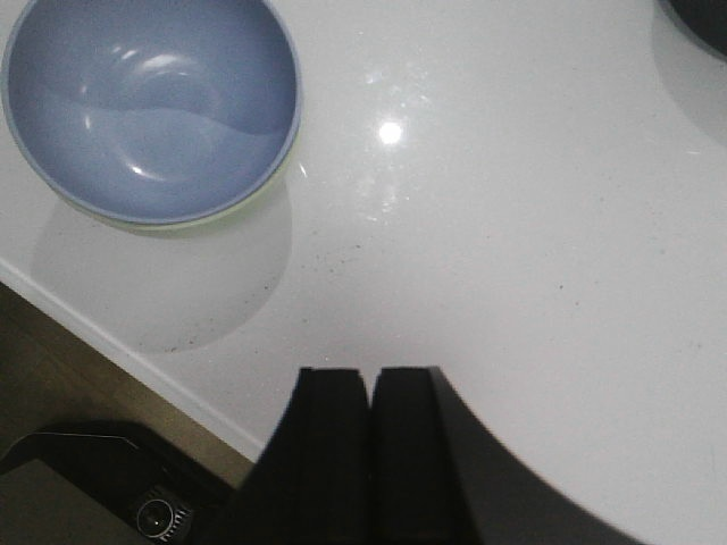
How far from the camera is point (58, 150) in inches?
11.00

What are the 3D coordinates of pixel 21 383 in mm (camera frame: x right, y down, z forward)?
(-566, 207, 942)

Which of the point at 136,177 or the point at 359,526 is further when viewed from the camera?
the point at 136,177

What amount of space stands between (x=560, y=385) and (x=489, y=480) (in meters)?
0.249

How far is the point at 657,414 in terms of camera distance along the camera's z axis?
0.991 feet

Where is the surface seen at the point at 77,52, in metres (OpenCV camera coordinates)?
(-0.146, -0.107, 0.293)

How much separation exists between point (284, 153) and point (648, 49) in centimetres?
27.6

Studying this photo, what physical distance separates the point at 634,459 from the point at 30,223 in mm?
352

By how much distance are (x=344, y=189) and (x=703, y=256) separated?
217 mm

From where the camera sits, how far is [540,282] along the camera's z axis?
323mm

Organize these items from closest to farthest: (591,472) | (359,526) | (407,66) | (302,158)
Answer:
(359,526)
(591,472)
(302,158)
(407,66)

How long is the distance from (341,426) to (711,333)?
30.5cm

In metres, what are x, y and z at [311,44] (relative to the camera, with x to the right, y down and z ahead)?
(-0.032, -0.142, 0.371)

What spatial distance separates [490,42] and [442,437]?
349mm

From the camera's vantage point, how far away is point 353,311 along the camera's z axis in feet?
1.021

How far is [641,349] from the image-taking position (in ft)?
1.029

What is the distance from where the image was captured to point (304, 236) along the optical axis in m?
0.324

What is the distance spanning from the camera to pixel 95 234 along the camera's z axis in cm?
31.8

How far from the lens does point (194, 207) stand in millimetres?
301

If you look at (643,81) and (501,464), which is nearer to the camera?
(501,464)

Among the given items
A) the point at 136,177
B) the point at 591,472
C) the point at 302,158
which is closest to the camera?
the point at 591,472

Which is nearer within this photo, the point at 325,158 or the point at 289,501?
the point at 289,501

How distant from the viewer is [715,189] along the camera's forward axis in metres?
0.351
